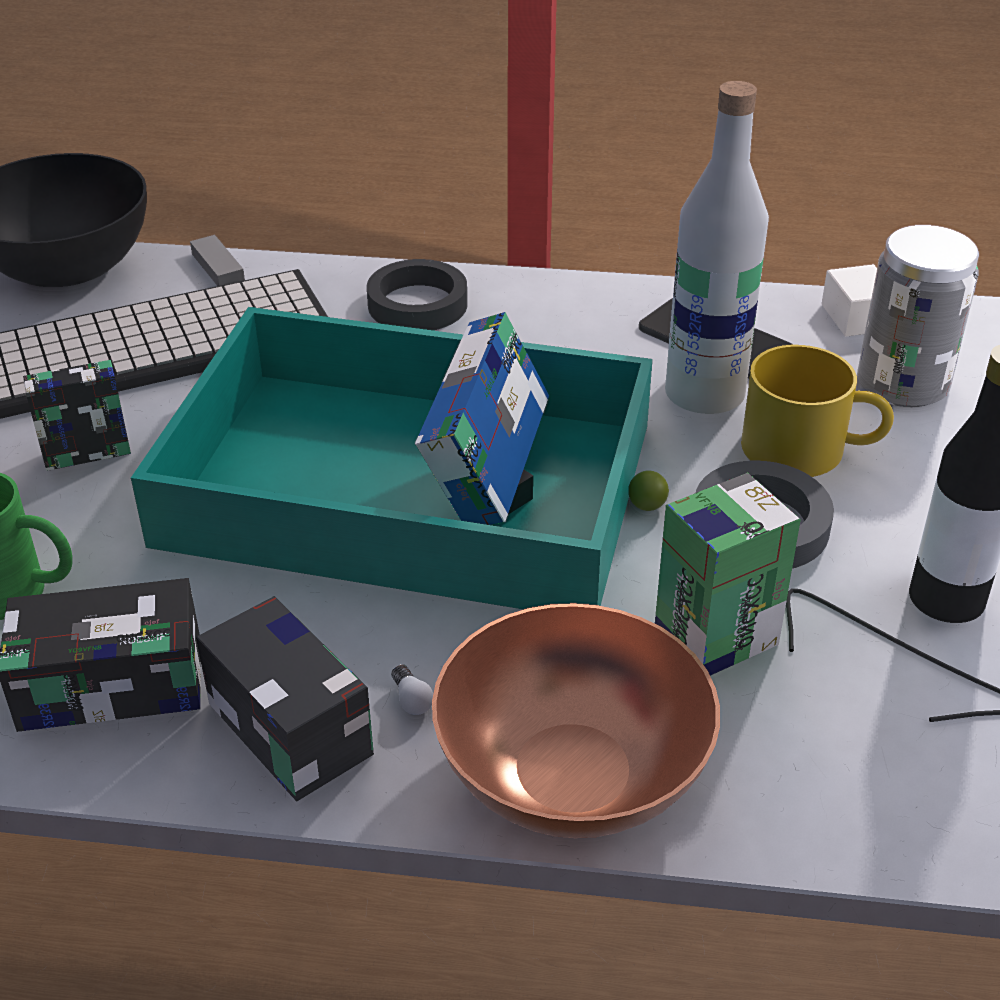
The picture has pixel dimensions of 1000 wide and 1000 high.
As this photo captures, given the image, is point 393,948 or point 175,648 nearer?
point 175,648

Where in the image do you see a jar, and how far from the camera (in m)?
[918, 315], 1.268 m

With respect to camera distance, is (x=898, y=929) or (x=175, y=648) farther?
(x=898, y=929)

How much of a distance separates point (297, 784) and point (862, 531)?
1.720 ft

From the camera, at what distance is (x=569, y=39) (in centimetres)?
367.4

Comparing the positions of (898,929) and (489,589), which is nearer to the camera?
(489,589)

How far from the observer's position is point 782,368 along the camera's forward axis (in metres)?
1.29

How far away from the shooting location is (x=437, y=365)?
131.5 cm

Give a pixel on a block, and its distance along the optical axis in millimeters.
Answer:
(217,260), 1514 millimeters

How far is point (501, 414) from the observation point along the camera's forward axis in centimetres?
118.3

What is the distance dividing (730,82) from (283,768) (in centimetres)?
65.5

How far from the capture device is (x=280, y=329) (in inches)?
52.41

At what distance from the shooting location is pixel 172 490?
1.14 m

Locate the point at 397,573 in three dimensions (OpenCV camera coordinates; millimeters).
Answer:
(-82, 58, 1139)

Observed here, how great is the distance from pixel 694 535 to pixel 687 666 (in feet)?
0.30

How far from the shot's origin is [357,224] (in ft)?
9.64

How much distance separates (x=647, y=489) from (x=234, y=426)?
0.39 metres

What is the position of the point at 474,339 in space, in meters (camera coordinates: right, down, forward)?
(-0.022, -0.136, 1.215)

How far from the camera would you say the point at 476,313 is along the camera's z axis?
1463 mm
